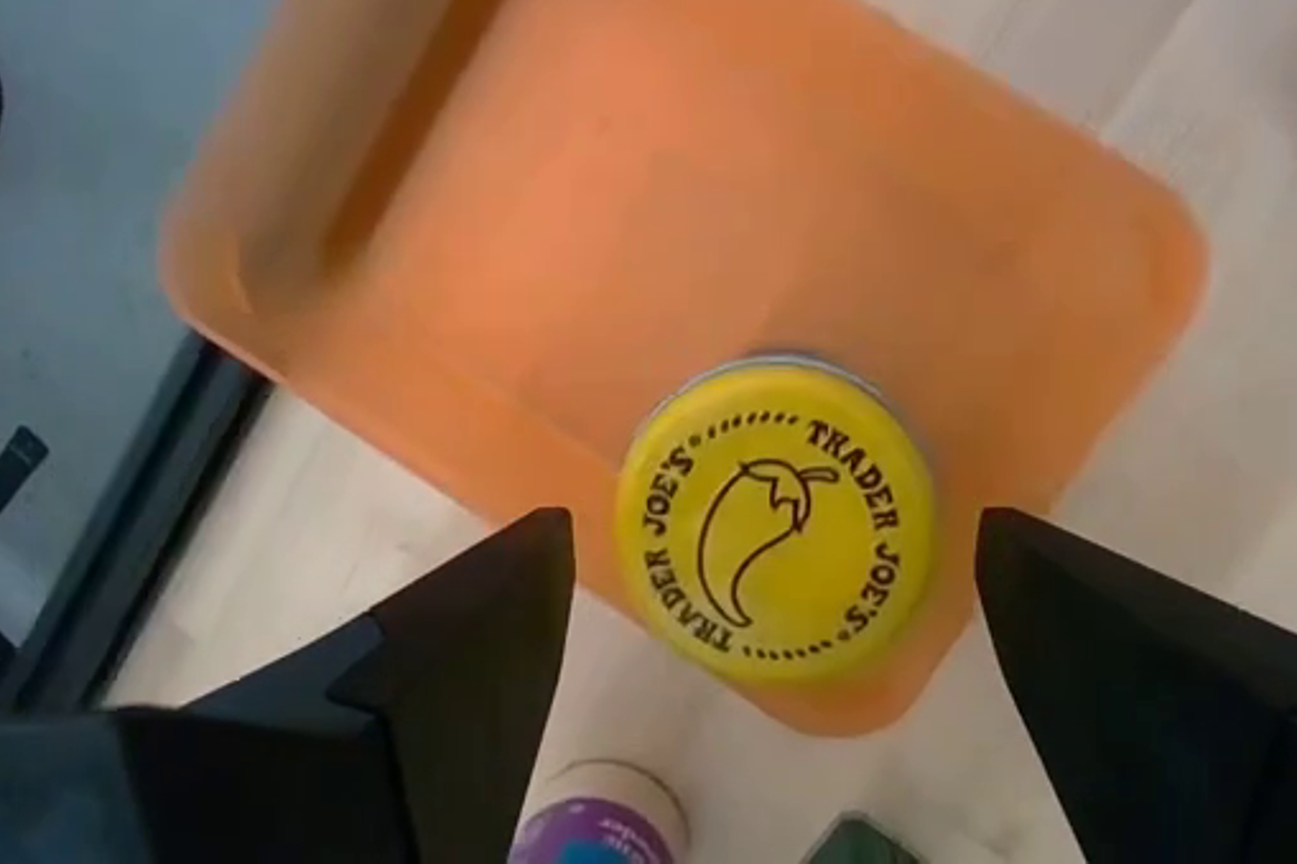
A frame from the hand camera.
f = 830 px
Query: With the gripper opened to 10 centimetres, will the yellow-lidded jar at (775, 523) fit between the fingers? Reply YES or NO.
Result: YES
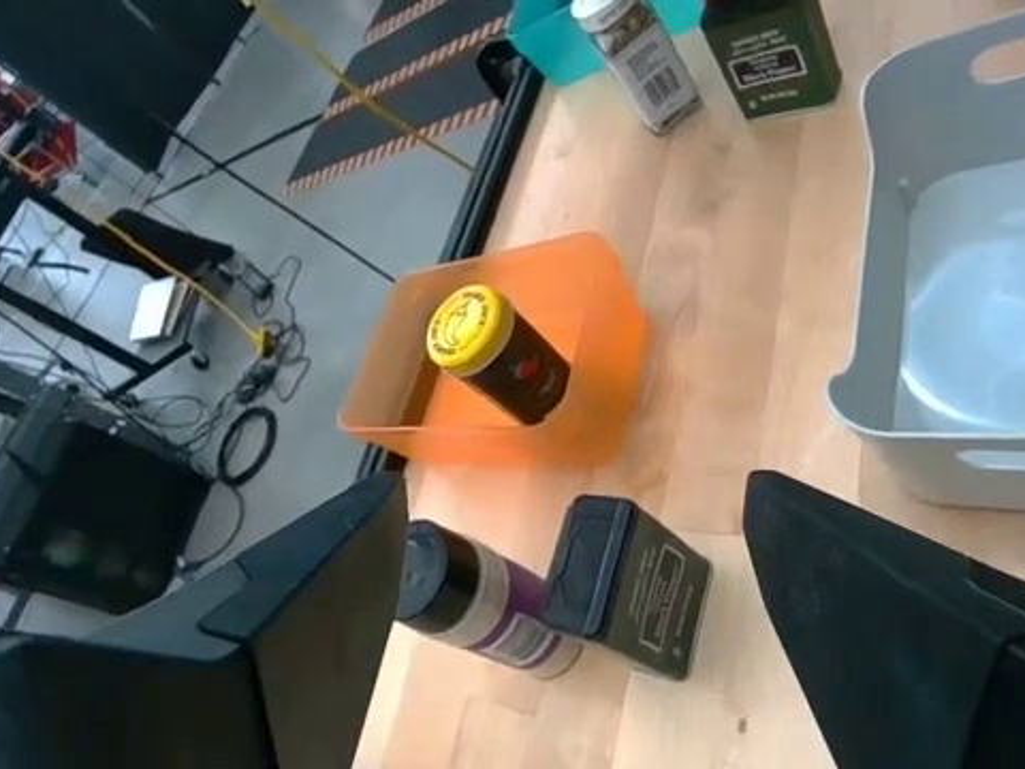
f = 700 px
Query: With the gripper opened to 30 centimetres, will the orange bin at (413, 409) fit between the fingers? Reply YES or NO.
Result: YES
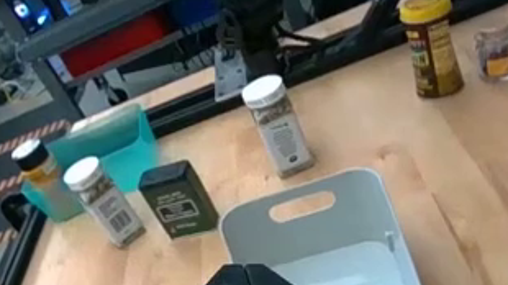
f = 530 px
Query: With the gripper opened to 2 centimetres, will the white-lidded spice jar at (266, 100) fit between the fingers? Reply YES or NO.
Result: NO
